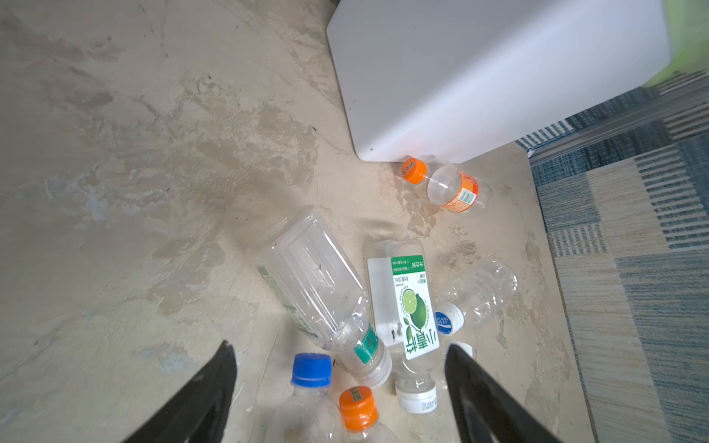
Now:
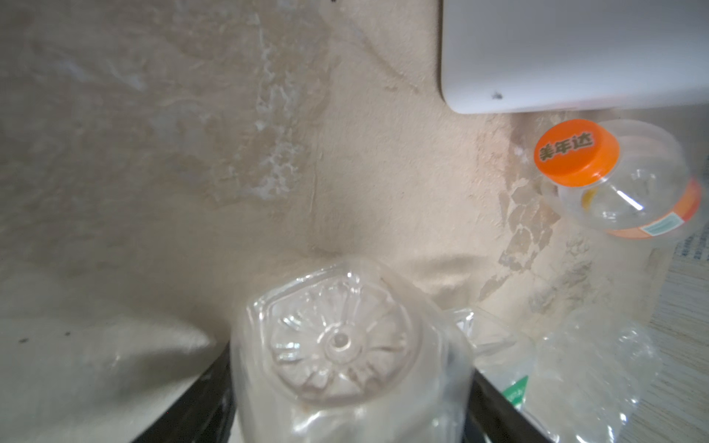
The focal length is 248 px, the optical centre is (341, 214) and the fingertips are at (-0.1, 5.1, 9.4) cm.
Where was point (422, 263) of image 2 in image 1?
[366, 221]
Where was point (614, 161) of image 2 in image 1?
[425, 169]
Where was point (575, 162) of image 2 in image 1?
[411, 171]
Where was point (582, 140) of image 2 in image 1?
[411, 163]
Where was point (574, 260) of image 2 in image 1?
[460, 238]
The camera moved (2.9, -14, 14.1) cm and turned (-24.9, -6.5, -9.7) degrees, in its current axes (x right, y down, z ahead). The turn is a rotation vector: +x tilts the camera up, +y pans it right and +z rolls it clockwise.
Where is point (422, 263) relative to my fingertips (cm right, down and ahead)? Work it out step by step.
Same point in image 1: (366, 221)
Lens distortion: small
Corrected for the turn = (366, 221) rotated by (24.9, 6.5, 9.7) degrees = (407, 114)
Shift in y = 114 − 263 = -149 px
Pixels from centre = 114 − 214 = -100 px
Depth = (focal length × move down − pixels from centre × move ahead) ÷ shift = (248 × (-14) − (-100) × 14.1) ÷ (-149) = (-3472 − (-1410)) ÷ (-149) = -2062 ÷ (-149) = 13.8 cm
Right of the camera = (x − centre x) × depth ÷ focal length = (422 − 341) × 13.8 ÷ 248 = 4.5 cm
Down from the camera = (y − centre y) × depth ÷ focal length = (263 − 214) × 13.8 ÷ 248 = 2.7 cm
From the fingertips = (right, down, depth) − fingertips = (4.5, 2.7, 13.8) − (-0.1, 5.1, 9.4) = (4.6, -2.4, 4.4) cm
Between the fingers? no
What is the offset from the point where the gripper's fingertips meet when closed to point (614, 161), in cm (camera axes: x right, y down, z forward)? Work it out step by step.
Same point in image 1: (425, 169)
Lens distortion: small
Corrected for the turn = (425, 169) rotated by (24.9, 6.5, 9.7) degrees = (497, 56)
Shift in x = 497 − 614 = -117 px
Pixels from centre = 497 − 341 = 156 px
Depth = (focal length × move right − pixels from centre × move ahead) ÷ shift = (248 × 2.9 − 156 × 14.1) ÷ (-117) = (719.2 − 2199.6) ÷ (-117) = -1480.4 ÷ (-117) = 12.7 cm
Right of the camera ≈ 14.0 cm
Down from the camera ≈ -2.5 cm
From the fingertips = (right, down, depth) − fingertips = (14.0, -2.5, 12.7) − (-0.1, 5.1, 9.4) = (14.1, -7.6, 3.3) cm
Between the fingers? no
